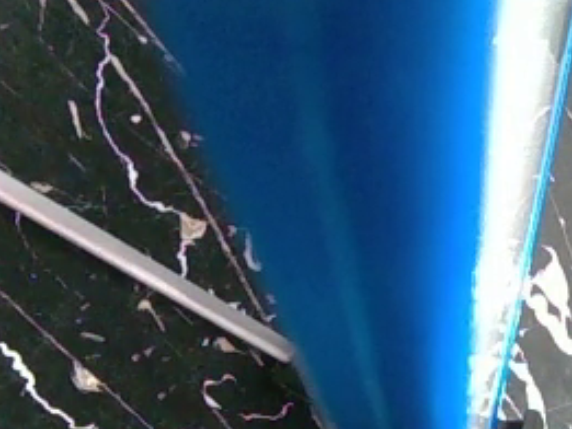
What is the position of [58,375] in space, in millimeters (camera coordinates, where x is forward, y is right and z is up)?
(171, -43, -31)

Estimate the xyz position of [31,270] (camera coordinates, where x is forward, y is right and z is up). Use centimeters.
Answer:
(17.3, -4.7, -1.1)

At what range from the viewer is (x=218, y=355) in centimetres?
19.1

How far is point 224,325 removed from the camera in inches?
7.58

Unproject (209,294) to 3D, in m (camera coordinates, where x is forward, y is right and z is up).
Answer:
(0.192, -0.016, -0.018)

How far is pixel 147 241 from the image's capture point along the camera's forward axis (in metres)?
0.187

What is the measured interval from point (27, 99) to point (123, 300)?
4.3 centimetres

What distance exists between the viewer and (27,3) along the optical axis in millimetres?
183

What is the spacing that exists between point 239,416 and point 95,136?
0.066 metres

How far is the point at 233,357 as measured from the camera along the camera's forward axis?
0.631 ft

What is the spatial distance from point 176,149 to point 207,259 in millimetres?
25

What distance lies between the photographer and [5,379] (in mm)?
166

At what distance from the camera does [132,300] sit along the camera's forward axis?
18.2 cm

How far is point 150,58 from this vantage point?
19.6cm

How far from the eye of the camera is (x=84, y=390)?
17.3cm
